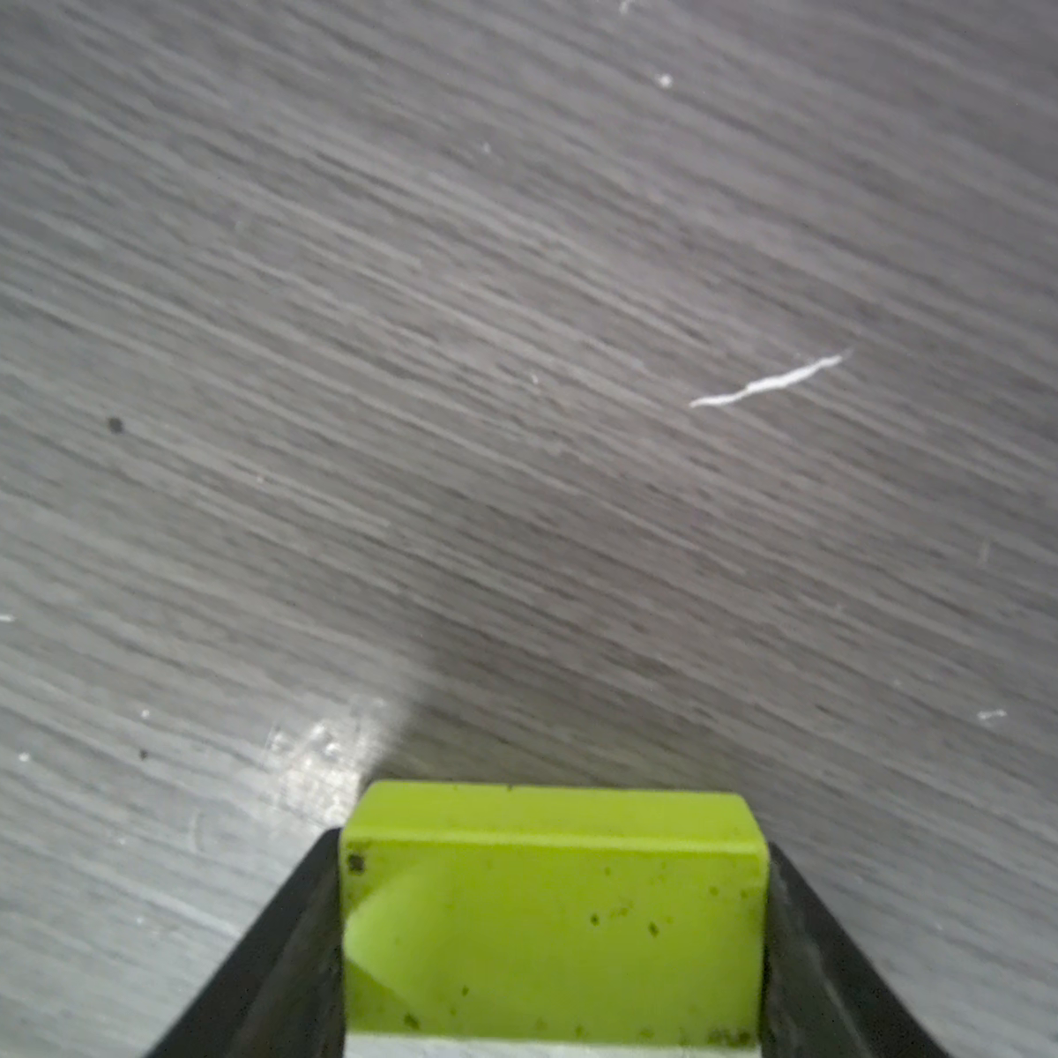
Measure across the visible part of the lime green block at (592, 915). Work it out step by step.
True size ≈ 5.8 cm
Edge pixels: (343, 907), (763, 922)
Size in pixels = √((763 - 343)² + (922 - 907)²) = 420 px
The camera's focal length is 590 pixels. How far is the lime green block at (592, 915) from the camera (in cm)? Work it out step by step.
Depth = focal length × true size / size in pixels = 590 × 5.8 / 420 = 8.1 cm
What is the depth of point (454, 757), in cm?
9.5
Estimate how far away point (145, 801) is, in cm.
9.7
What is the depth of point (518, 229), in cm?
8.7
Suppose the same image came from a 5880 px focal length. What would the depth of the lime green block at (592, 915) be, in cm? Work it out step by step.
Depth = focal length × true size / size in pixels = 5880 × 5.8 / 420 = 81.2 cm
